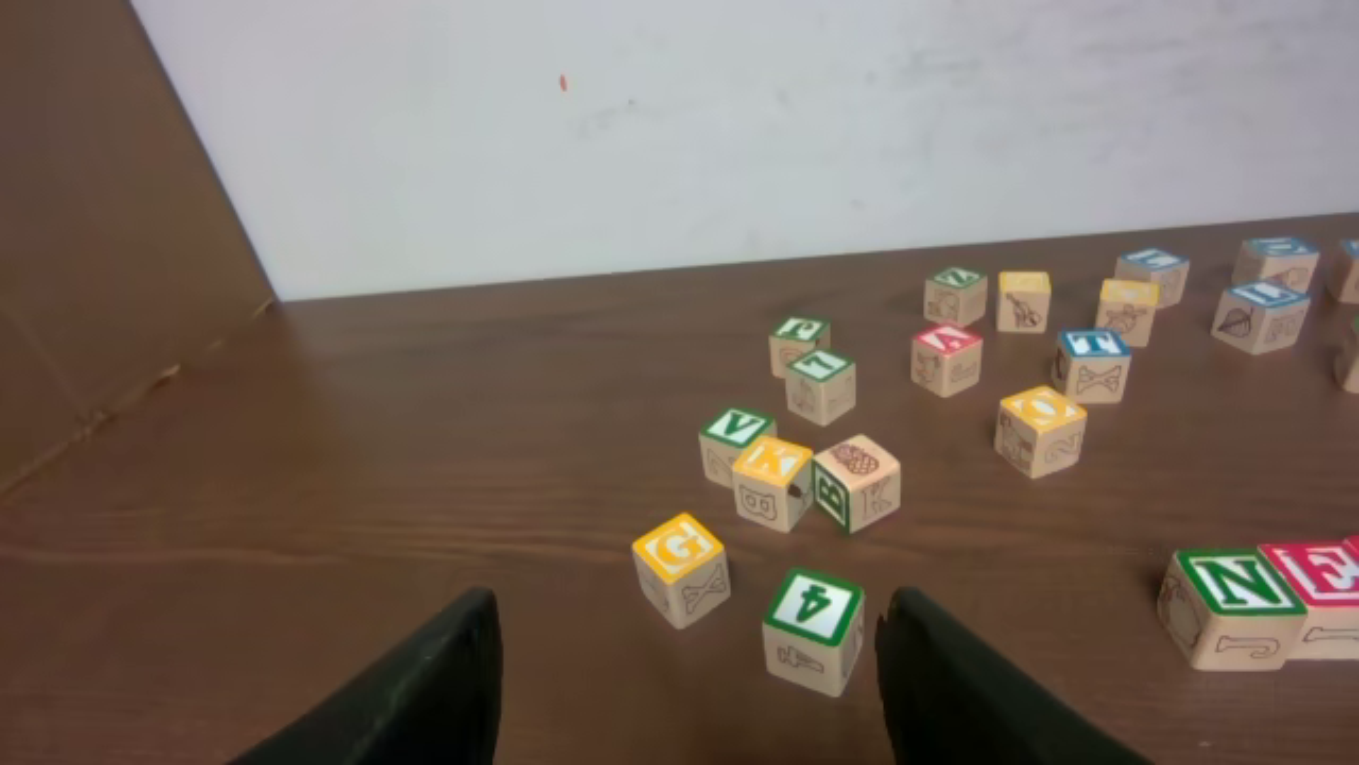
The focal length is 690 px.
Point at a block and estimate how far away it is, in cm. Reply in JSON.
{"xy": [814, 619], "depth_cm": 25.3}
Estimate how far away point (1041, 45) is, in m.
0.500
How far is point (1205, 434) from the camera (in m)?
0.348
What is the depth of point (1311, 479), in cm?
31.3
